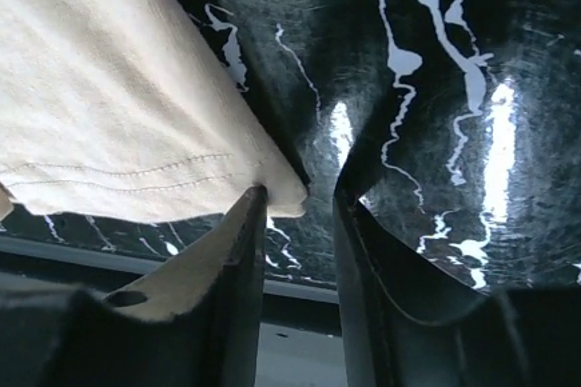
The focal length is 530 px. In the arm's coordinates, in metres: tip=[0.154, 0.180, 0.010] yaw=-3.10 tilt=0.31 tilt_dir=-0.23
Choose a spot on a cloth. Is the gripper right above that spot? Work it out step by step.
Cloth: pixel (30, 31)
Spot straight below the gripper: (298, 198)
Gap right in the image ~ -0.067 m
Gap up in the image ~ 0.047 m
Image right, in the arm's axes = (cos(yaw), sin(yaw)) = (cos(-3.10), sin(-3.10)) = (-0.999, -0.042)
Image up, in the arm's axes = (-sin(yaw), cos(yaw)) = (0.042, -0.999)
Move = gap right * image right + gap up * image up = -0.067 * (-0.999, -0.042) + 0.047 * (0.042, -0.999) = (0.069, -0.044) m
New position = tip + move = (0.154, 0.180) + (0.069, -0.044) = (0.223, 0.136) m
Length of the move = sqrt(0.069**2 + (-0.044)**2) = 0.082 m
Lined up (within 0.02 m)? 0.082 >= 0.02, so no
